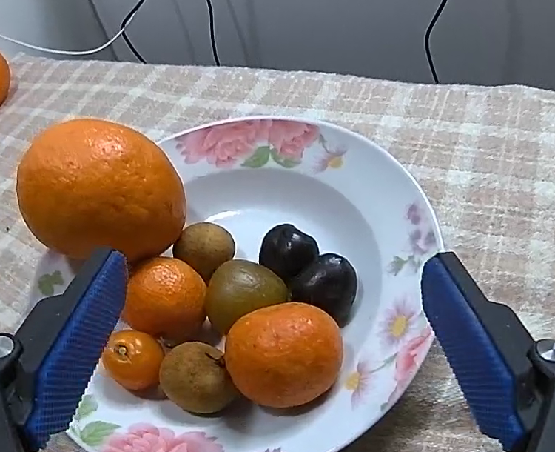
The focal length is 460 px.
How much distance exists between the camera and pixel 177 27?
21.10 inches

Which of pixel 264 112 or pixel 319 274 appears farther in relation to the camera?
pixel 264 112

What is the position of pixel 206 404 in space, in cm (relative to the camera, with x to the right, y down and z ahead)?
(-2.5, 6.6, 15.8)

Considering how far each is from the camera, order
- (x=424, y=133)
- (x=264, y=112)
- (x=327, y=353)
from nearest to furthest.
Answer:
(x=327, y=353), (x=424, y=133), (x=264, y=112)

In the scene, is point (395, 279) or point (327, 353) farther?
point (395, 279)

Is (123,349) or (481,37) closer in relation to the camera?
(123,349)

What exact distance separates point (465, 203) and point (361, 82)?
0.123 metres

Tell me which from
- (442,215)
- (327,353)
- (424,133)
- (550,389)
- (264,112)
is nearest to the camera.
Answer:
(550,389)

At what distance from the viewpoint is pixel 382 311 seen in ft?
0.554

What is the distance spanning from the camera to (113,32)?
591 millimetres

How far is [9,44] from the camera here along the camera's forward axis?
18.55 inches

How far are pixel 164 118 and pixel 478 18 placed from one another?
30.1 centimetres

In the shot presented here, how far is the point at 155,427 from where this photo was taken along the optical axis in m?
0.156

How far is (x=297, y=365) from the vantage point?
0.140 meters

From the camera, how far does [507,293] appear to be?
18.1 cm

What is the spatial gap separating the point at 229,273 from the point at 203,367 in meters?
0.039

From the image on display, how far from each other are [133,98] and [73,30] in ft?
1.086

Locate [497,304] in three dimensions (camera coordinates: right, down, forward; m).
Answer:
(0.048, 0.019, 0.092)

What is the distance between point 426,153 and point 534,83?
0.253 m

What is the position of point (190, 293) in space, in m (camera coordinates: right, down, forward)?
(-0.034, 0.027, 0.178)

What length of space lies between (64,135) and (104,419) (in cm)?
11.1

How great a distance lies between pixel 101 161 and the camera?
0.517 ft

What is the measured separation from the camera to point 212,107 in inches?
12.13
